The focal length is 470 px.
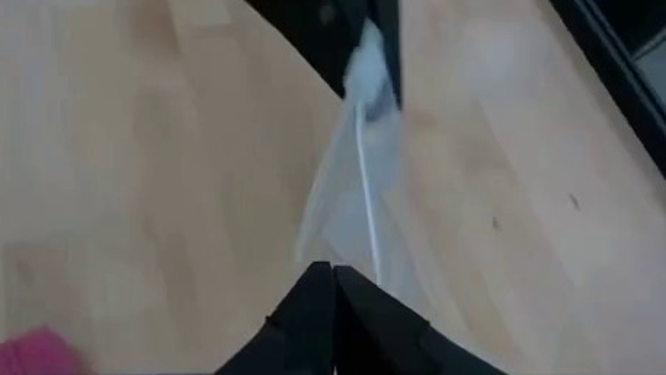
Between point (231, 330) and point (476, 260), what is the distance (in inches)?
6.61

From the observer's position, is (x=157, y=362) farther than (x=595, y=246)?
No

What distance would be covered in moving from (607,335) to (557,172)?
0.121 m

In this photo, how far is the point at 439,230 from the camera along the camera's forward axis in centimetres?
33.0

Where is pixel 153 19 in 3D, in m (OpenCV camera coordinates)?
(-0.137, -0.128, 0.351)

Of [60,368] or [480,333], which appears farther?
[480,333]

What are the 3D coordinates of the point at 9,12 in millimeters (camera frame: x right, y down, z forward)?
(-235, -128, 324)

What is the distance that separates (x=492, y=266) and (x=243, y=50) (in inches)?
9.35

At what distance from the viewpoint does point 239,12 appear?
1.227ft

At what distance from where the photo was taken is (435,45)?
40.7cm

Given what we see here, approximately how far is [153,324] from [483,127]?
0.278 m

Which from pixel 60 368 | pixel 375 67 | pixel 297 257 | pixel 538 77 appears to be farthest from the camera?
pixel 538 77

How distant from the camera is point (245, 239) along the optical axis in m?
0.293

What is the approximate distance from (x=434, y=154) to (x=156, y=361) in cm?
23.4

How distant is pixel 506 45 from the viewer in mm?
427

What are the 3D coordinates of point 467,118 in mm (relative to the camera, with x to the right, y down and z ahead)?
(103, -53, 379)

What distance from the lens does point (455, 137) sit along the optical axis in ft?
1.209

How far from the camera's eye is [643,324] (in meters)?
0.335

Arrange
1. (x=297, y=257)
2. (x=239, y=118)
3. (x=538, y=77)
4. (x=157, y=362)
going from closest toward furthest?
1. (x=157, y=362)
2. (x=297, y=257)
3. (x=239, y=118)
4. (x=538, y=77)

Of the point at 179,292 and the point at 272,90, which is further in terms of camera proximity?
the point at 272,90

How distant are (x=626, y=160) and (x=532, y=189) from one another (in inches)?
3.74

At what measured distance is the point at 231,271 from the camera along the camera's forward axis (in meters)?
0.282

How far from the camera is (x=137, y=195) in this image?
288 millimetres
